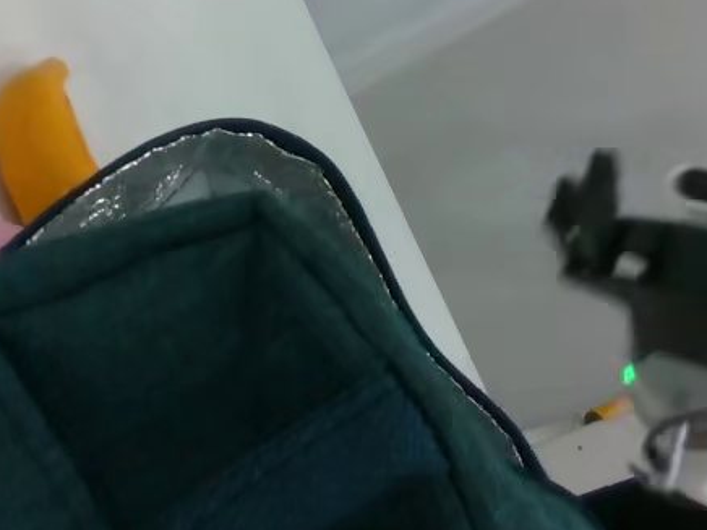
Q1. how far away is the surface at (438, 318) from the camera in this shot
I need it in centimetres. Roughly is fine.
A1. About 87 centimetres.

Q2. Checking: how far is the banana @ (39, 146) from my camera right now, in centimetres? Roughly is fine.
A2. About 41 centimetres.

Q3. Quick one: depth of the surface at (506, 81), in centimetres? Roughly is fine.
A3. About 144 centimetres.

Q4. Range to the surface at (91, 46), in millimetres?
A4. About 525 millimetres.

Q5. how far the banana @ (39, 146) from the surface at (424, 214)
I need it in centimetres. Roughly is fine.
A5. About 116 centimetres.

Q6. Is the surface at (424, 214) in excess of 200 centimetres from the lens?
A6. No.

